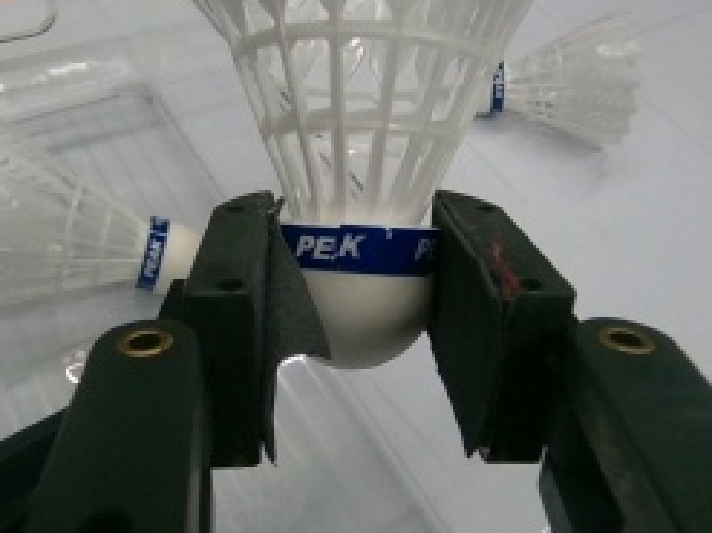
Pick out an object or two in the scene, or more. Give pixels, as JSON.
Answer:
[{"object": "shuttlecock", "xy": [364, 125]}]

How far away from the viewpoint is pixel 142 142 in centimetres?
27.0

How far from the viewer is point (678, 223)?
1.001 feet

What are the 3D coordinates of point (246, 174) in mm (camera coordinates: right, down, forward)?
(-48, -40, 271)

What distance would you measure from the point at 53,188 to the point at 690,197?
288 millimetres

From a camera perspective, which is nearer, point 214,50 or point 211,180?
point 211,180

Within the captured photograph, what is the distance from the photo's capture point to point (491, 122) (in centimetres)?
32.1

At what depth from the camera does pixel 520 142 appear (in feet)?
1.040

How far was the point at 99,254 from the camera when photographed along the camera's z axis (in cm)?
19.6

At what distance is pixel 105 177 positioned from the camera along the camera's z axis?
10.00 inches

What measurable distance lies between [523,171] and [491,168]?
0.016m

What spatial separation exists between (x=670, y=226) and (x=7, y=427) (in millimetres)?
290

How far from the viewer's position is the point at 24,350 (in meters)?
0.205

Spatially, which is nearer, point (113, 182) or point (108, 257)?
point (108, 257)

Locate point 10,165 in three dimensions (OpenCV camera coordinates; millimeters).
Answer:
(-103, -30, 180)

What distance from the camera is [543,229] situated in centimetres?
28.5

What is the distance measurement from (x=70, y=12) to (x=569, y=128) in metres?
0.254

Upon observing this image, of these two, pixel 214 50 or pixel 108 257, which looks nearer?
pixel 108 257
